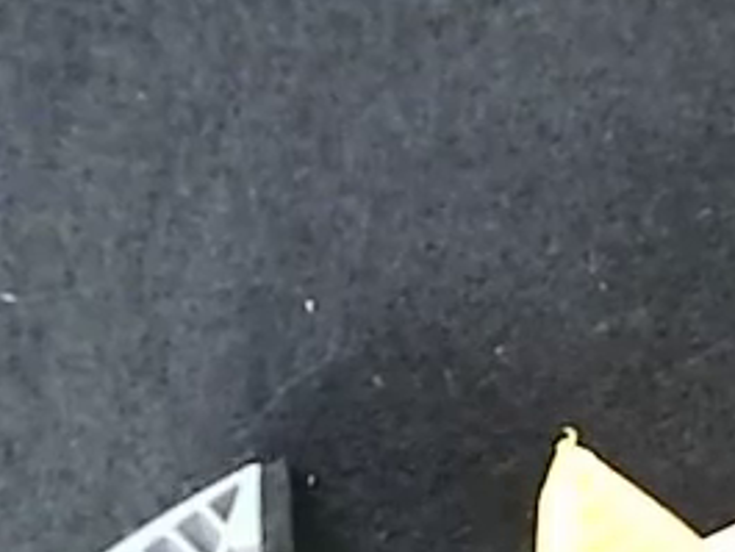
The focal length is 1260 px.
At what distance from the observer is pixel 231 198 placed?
11.6 cm

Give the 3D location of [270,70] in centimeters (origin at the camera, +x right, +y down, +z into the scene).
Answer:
(-0.9, -1.9, 11.5)

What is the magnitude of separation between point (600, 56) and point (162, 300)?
0.046 metres

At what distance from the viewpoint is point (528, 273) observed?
0.118 meters

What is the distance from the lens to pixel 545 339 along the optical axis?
0.392 ft

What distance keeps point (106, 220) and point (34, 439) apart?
0.022 metres

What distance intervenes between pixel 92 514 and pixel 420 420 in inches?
1.29

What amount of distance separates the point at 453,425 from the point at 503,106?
0.031 m

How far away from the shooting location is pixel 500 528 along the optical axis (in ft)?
0.402

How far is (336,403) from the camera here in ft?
0.394

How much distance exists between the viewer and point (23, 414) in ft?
0.392

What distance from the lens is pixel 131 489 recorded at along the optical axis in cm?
12.1

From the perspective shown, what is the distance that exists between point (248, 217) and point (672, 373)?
0.141ft

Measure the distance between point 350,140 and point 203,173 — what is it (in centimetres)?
1.4

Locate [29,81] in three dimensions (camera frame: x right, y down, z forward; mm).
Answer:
(-31, -18, 114)

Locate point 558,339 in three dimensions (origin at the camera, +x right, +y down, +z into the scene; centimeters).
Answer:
(1.8, 0.6, 12.0)

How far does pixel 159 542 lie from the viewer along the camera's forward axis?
10.7cm

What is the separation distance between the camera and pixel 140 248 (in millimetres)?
117
